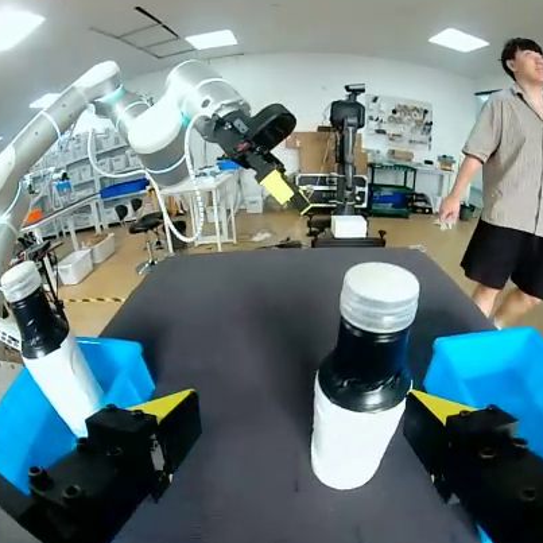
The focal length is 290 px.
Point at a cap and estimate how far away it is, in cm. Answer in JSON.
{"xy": [379, 297], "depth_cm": 12.8}
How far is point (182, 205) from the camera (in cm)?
349.1
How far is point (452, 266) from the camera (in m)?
2.48
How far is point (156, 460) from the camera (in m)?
0.07
